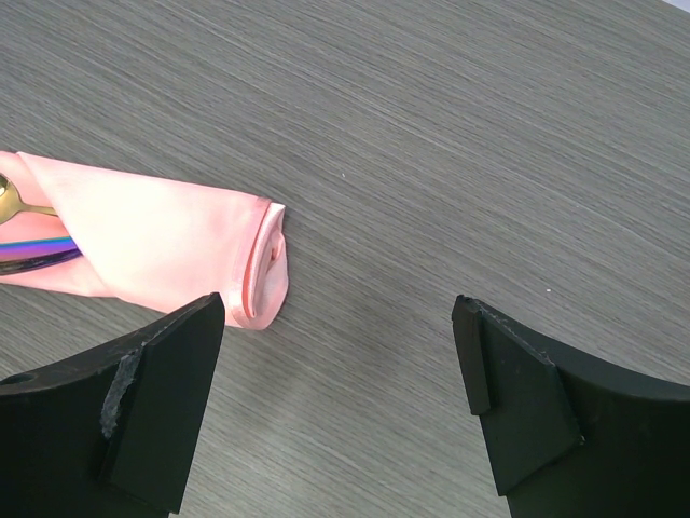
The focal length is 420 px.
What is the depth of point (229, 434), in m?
0.244
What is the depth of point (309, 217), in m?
0.279
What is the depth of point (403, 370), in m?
0.256
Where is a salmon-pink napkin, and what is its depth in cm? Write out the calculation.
Position in the image: (164, 243)
Edge pixels: (13, 218), (286, 268)
Size in pixels = sqrt((286 - 13)^2 + (268 - 218)^2) = 278 px
Actual size: about 17.5 cm
Distance = focal length * actual size / size in pixels = 420 * 17.5 / 278 = 26.4 cm
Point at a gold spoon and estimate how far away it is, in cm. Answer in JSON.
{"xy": [13, 205], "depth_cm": 26.4}
